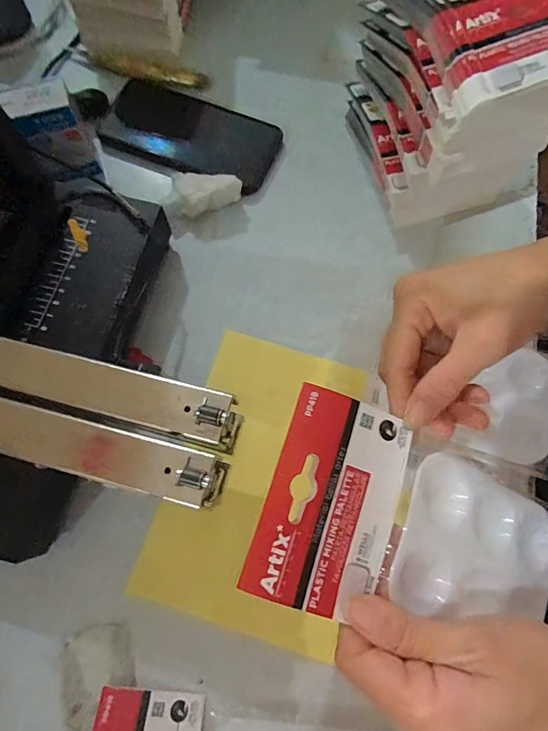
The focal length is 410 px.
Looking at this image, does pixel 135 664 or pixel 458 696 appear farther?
pixel 135 664

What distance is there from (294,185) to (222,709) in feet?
1.31

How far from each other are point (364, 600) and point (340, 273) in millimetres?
246

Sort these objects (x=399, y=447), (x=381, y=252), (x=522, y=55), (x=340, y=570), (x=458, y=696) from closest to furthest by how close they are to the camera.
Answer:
1. (x=458, y=696)
2. (x=340, y=570)
3. (x=399, y=447)
4. (x=522, y=55)
5. (x=381, y=252)

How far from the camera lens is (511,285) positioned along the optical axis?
19.6 centimetres

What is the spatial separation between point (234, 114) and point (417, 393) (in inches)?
13.07

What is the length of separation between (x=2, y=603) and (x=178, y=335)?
21.3 cm

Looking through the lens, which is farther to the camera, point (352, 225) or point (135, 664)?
point (352, 225)

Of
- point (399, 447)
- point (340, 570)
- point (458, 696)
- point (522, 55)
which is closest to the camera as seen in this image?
point (458, 696)

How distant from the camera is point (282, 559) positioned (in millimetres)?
186

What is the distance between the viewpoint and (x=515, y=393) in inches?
11.71

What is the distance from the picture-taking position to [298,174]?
14.91 inches

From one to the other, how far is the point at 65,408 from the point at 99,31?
42.0 centimetres

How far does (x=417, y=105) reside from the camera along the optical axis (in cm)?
29.9

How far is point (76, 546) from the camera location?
0.28 m

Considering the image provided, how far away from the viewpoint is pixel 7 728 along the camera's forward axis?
0.25 m

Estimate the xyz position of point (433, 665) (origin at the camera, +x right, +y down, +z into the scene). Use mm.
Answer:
(67, 125, 172)

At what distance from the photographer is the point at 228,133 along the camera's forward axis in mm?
387

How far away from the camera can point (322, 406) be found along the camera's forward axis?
0.678ft

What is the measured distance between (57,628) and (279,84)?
493 millimetres

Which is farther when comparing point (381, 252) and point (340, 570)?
point (381, 252)

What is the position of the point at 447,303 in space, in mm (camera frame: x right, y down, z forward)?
(88, -32, 207)

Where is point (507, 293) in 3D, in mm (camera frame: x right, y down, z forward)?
(112, -35, 195)
